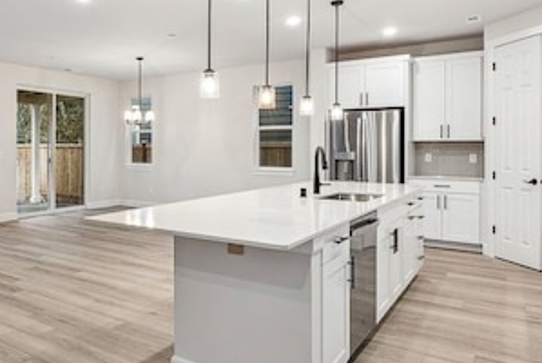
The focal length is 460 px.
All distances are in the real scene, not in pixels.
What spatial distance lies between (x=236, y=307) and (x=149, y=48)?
5199mm

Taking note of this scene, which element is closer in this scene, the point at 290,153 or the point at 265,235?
the point at 265,235

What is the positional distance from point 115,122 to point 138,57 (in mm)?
2660

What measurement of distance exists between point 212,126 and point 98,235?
3.21 meters

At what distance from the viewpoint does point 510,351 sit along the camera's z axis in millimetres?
3408

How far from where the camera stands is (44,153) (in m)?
8.00

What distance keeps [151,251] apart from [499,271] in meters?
3.78

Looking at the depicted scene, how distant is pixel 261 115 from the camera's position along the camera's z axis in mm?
8303

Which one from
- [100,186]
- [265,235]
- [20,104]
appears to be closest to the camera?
[265,235]

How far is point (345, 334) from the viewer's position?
8.92ft

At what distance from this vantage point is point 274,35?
623 centimetres

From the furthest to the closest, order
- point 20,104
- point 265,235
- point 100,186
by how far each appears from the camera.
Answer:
point 100,186
point 20,104
point 265,235

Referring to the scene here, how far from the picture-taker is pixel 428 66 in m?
6.68

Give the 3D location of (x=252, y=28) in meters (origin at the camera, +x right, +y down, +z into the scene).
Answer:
(-0.28, -1.93, 5.77)

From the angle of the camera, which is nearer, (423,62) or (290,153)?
(423,62)

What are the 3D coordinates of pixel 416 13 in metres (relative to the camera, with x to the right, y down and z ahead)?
(1.51, -1.88, 5.57)

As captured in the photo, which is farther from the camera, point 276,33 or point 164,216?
point 276,33

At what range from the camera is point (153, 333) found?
3147mm

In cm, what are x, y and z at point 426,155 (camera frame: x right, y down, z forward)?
(201, -38, 704)

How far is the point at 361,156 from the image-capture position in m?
6.72

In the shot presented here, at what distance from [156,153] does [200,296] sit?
712 cm

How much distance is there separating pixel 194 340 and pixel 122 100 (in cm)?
800

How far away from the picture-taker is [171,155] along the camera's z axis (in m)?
9.00
